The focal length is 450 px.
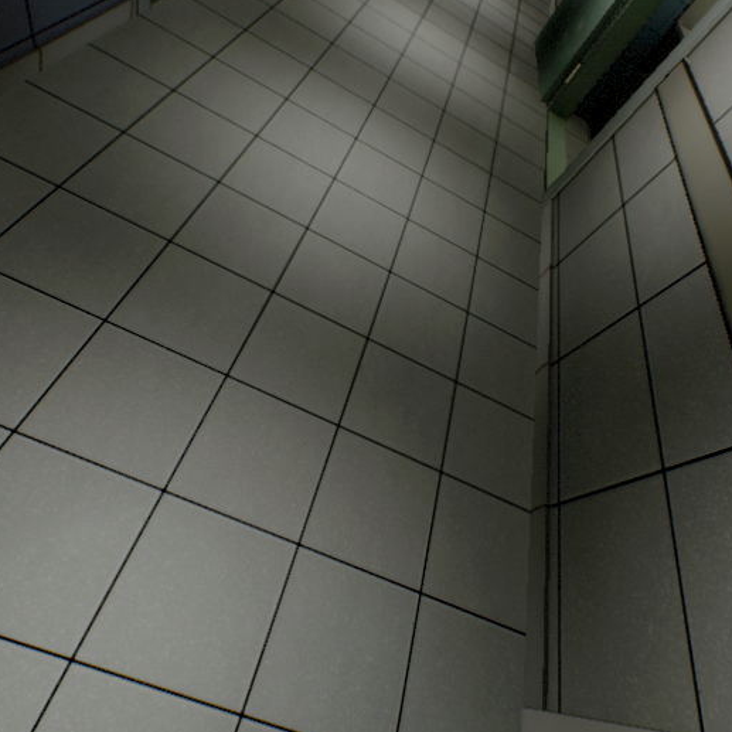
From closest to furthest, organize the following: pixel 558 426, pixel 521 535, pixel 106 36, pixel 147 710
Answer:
pixel 147 710, pixel 521 535, pixel 558 426, pixel 106 36

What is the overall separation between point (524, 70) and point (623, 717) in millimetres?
5540

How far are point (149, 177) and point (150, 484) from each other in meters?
1.48

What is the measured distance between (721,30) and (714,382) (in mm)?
2137

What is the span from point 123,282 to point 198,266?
0.32m

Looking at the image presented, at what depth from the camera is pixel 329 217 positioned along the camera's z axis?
2515 mm

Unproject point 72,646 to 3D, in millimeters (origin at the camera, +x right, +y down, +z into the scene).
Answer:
(-815, 778, 1232)

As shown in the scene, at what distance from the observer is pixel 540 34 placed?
5254 millimetres

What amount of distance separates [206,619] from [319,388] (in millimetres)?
938

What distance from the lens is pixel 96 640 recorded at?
4.13 ft

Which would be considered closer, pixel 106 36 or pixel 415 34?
pixel 106 36

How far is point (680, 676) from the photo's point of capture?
1.25 meters

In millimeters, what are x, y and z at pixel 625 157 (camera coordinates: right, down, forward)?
(1548, -1246, 2763)

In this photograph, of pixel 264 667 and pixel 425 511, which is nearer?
pixel 264 667

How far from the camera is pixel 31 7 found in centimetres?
201

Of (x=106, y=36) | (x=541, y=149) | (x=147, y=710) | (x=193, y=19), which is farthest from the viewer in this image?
(x=541, y=149)

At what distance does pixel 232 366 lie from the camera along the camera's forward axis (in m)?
1.84

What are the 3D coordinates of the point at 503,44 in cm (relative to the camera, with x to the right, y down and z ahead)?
(149, -351, 500)

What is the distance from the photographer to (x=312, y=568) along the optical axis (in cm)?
158

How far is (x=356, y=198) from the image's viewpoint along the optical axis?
269 centimetres

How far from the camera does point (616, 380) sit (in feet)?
6.52

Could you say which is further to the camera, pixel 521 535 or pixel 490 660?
pixel 521 535

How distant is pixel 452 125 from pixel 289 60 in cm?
132
